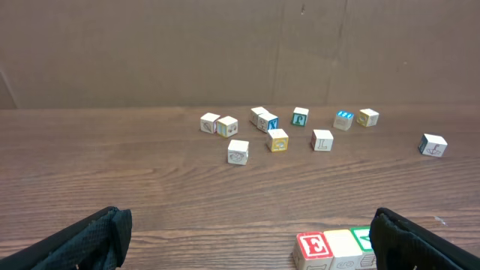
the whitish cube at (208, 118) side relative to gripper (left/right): Left.
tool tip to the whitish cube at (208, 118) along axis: 38 centimeters.
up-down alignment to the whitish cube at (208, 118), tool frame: Down by 11 centimeters.
